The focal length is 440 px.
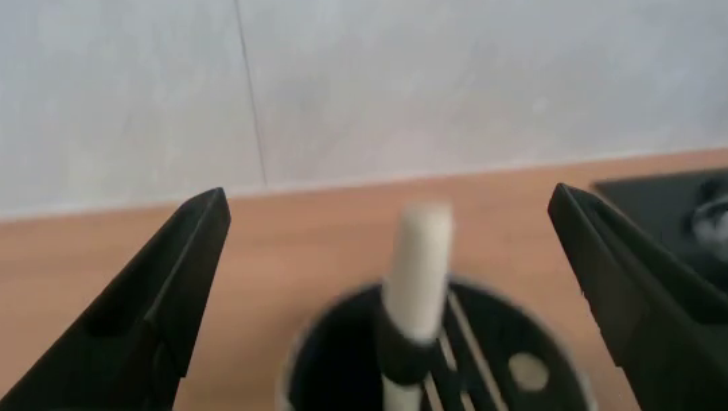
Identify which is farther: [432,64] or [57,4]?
[432,64]

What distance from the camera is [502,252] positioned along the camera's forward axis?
578 mm

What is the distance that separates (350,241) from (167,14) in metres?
0.36

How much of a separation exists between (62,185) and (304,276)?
0.41m

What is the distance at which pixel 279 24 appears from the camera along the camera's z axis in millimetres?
556

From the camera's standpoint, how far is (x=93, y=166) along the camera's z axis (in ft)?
2.06

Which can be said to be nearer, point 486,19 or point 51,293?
point 51,293

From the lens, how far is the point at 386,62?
0.61 metres

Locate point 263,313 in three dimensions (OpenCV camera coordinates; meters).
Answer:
(-0.112, 0.119, 0.472)

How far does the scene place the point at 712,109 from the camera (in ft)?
2.59

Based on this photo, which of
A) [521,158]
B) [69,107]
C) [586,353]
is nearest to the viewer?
[586,353]

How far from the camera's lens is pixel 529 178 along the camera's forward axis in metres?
0.73

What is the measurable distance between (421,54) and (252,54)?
0.761ft

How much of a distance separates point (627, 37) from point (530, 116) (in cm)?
17.6

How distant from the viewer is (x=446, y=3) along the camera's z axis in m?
0.58

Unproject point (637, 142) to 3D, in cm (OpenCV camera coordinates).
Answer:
(50.3, -11.7, 80.1)

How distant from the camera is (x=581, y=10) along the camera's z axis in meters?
0.62

